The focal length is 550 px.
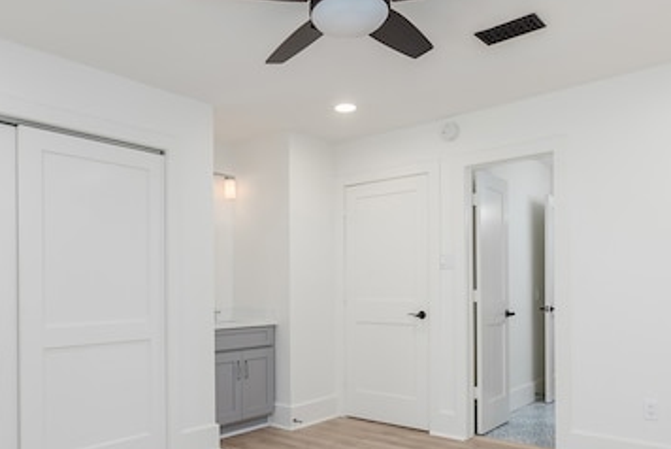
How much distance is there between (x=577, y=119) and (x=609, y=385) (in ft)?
5.94

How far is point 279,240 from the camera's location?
480 cm

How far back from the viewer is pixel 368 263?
16.4 ft

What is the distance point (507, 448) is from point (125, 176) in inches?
132

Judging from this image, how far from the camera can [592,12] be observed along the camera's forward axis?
300 centimetres

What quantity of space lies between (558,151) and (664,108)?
641 millimetres

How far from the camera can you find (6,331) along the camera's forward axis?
2878 mm

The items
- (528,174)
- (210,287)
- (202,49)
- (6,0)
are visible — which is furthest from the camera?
(528,174)

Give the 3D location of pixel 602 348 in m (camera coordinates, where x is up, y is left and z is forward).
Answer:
(-0.85, -1.78, 3.77)

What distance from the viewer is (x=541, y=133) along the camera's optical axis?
4.16 metres

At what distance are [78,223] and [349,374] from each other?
2.79m

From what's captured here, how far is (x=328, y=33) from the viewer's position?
231 centimetres

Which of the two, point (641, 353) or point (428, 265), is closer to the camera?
point (641, 353)

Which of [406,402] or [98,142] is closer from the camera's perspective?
[98,142]

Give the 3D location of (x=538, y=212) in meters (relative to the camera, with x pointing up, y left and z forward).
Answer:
(0.09, -2.16, 6.19)

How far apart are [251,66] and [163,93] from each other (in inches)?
29.4

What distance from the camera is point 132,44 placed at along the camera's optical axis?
3143 mm

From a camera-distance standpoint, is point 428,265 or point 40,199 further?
point 428,265

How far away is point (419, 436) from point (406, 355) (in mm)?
681

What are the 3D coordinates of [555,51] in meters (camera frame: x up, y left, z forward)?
(0.97, -1.25, 3.45)

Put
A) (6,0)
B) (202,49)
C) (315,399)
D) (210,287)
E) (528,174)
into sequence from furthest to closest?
(528,174) > (315,399) > (210,287) > (202,49) > (6,0)

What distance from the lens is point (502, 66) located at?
364 cm

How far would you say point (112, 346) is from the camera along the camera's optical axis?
3349mm
